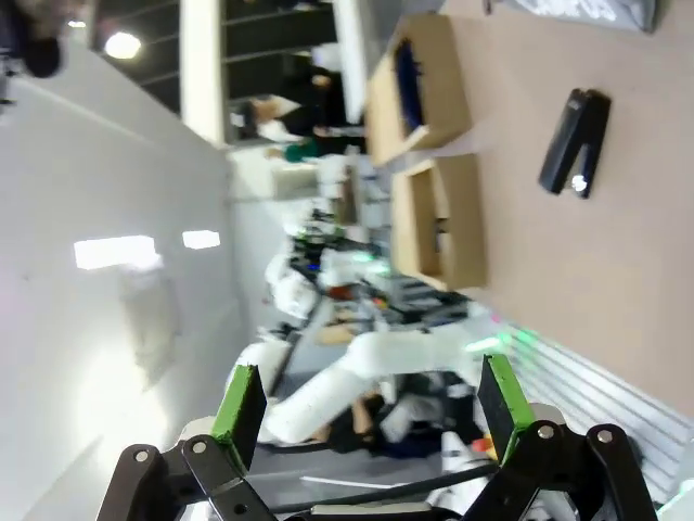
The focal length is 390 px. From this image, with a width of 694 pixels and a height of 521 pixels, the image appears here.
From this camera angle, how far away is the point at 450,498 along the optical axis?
105.3cm

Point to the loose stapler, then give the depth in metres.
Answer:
(574, 142), 0.340 metres

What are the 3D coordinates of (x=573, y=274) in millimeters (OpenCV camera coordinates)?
(279, 6, 432)

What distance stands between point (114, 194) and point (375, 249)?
6.546 feet

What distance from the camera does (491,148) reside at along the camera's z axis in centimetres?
59.9

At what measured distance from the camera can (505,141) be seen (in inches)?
21.52

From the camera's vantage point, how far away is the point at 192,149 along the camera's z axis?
14.797ft

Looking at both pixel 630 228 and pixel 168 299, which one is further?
pixel 168 299

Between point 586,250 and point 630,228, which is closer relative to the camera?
point 630,228

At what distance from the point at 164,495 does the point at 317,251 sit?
42.12 inches

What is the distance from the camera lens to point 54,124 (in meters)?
1.815

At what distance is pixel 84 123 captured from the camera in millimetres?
2157

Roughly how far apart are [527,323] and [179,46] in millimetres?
5906

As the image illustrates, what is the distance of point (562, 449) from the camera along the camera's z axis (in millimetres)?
86

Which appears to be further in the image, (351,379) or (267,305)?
(267,305)

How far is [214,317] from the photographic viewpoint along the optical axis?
459.1 centimetres

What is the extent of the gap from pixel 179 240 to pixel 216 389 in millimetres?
1729

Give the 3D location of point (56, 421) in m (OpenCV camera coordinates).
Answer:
(-1.520, 0.798, 1.561)
